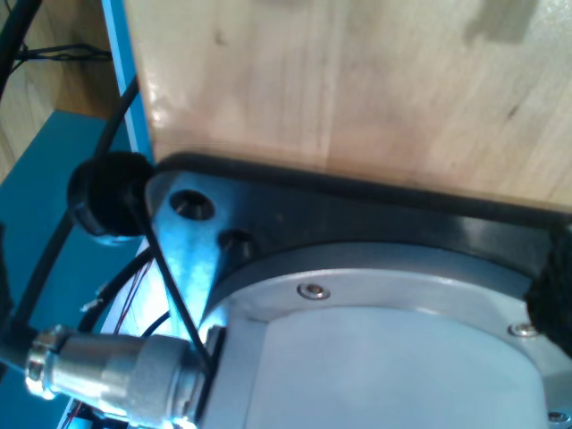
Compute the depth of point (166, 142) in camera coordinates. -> 0.130 m
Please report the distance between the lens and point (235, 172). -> 0.129 m
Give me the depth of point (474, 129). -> 0.112 m
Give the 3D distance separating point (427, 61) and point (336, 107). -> 0.020 m
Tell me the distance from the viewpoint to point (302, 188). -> 0.127 m
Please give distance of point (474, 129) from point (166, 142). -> 0.069 m
